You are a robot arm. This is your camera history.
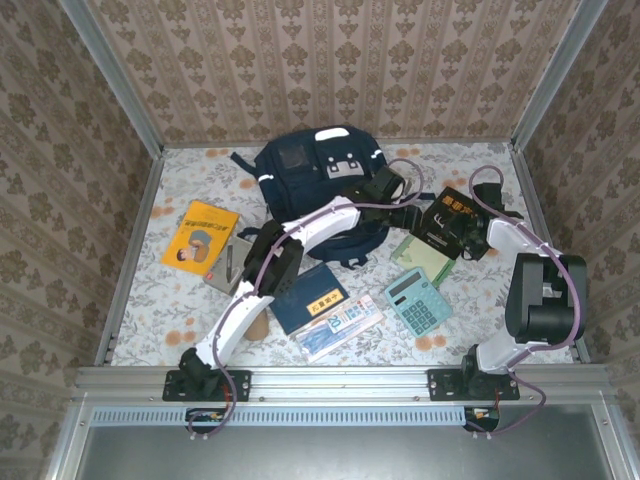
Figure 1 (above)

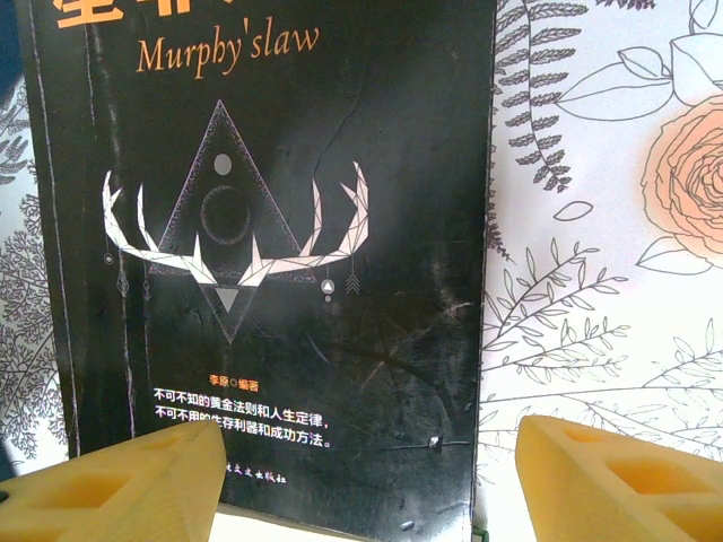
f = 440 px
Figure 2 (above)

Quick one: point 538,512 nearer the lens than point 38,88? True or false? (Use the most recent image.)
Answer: true
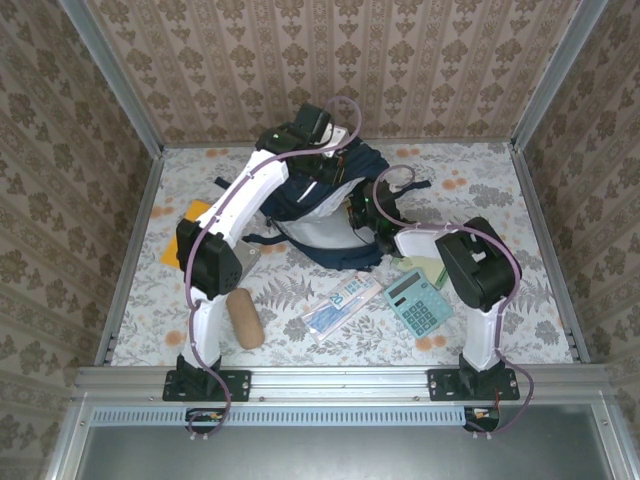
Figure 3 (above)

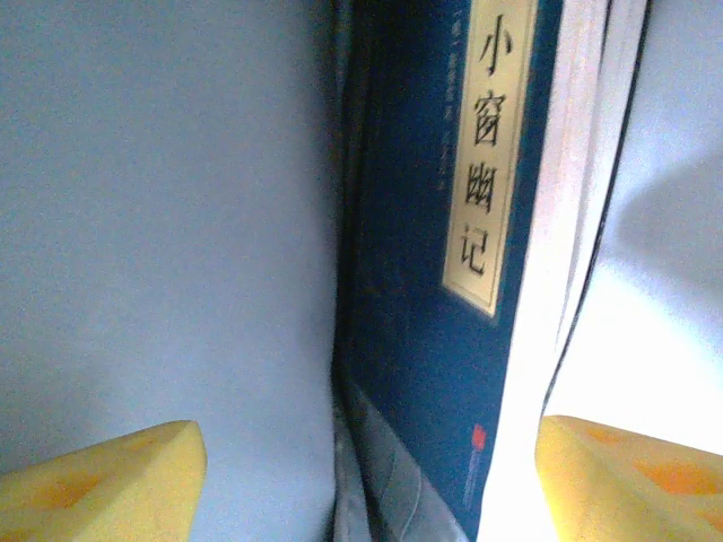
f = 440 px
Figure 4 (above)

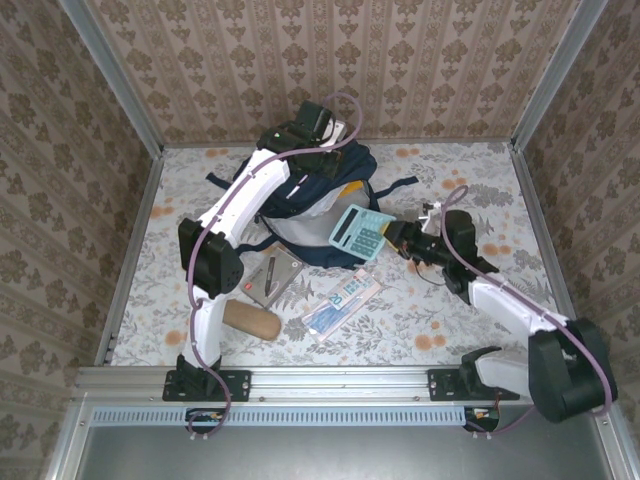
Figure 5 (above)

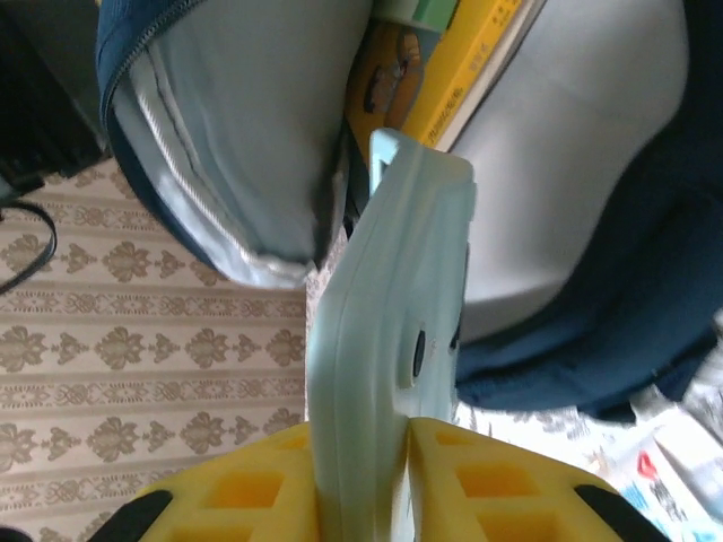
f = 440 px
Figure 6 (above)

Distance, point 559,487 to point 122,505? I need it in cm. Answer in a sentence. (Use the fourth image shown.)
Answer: A string stretched from point 559,487 to point 122,505 would measure 7.6 centimetres.
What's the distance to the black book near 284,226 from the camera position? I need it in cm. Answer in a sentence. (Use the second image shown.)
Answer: The black book near 284,226 lies at roughly 12.2 centimetres from the camera.
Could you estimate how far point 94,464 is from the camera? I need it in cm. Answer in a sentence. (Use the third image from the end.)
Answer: Seen from the camera, point 94,464 lies at a depth of 7.2 centimetres.
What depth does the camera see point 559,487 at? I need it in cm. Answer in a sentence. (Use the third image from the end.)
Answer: Seen from the camera, point 559,487 lies at a depth of 8.4 centimetres.
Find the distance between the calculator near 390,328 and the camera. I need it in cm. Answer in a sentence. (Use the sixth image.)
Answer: The calculator near 390,328 has a depth from the camera of 6.7 centimetres.
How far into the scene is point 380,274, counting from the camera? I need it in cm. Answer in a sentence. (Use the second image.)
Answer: The z-distance from the camera to point 380,274 is 11.6 centimetres.
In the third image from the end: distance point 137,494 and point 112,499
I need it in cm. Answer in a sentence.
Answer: A string stretched from point 137,494 to point 112,499 would measure 0.7 centimetres.
